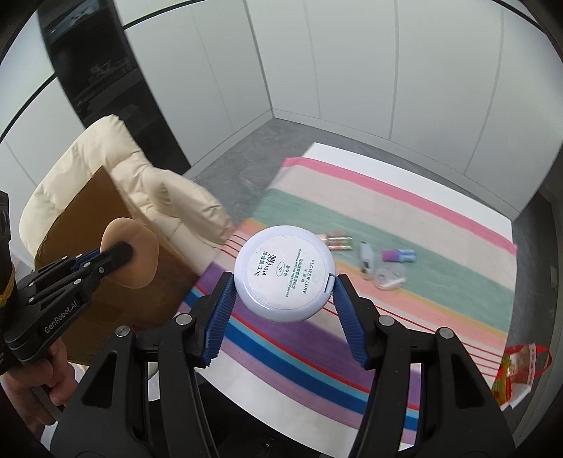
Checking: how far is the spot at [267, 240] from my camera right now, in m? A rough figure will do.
About 0.12 metres from the camera.
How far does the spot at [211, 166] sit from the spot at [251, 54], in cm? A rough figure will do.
Roughly 79 centimetres.
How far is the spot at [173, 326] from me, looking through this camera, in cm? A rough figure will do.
Maybe 7 centimetres.
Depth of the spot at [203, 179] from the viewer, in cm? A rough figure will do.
The spot at [203, 179] sits about 125 centimetres away.
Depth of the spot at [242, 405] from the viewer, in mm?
Somewhere near 224 millimetres.
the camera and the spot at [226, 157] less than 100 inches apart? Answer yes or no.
Yes
